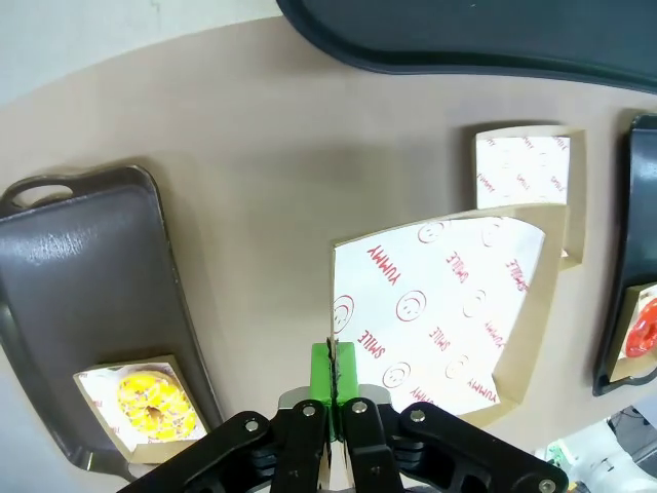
Under 100mm from the camera, point (363, 184)? Yes or no? -> no
Is the separation between point (572, 175) and the camera under 500mm? Yes or no? -> yes
How far into the scene is point (515, 95), counting from the camera? In mm, please. Just the number. -> 301
Say the depth of point (555, 344). In mm, please. Just the number. -> 397
how much farther is point (317, 214) compared to point (160, 476)
In mm, please. Just the number. -> 254
